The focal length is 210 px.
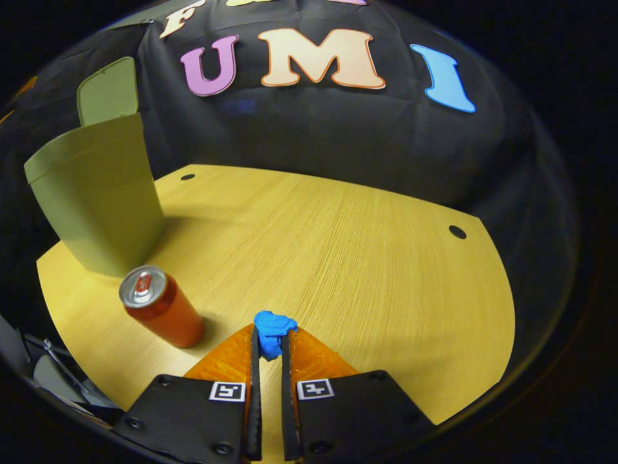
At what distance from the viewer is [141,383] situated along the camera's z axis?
121 mm

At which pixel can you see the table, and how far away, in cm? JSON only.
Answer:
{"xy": [346, 245], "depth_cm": 38.4}

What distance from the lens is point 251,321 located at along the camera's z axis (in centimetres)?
23.3

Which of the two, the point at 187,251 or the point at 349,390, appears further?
the point at 187,251

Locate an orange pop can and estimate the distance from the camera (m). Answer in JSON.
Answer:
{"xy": [159, 307], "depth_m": 0.131}

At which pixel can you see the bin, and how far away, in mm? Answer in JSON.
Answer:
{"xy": [97, 193], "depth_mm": 172}

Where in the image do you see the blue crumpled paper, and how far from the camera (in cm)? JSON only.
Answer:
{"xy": [271, 328], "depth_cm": 12.5}

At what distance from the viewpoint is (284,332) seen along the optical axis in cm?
12.2

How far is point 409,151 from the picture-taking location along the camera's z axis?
0.529 metres

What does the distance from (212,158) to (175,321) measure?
78.4 cm

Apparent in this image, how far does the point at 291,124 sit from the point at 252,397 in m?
0.694

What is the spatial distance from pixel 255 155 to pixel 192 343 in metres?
0.686

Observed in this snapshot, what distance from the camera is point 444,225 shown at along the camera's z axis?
490mm

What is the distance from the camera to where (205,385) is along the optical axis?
0.178 feet

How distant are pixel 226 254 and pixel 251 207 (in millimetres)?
185

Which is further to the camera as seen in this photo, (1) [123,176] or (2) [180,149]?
(2) [180,149]

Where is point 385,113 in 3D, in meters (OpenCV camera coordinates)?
(0.233, -0.375, 0.479)

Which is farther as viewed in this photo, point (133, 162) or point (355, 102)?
point (355, 102)

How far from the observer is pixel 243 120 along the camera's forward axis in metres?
0.605

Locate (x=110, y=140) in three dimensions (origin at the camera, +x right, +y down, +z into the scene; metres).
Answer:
(-0.263, -0.163, 0.170)

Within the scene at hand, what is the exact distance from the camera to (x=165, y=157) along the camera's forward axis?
0.763 meters
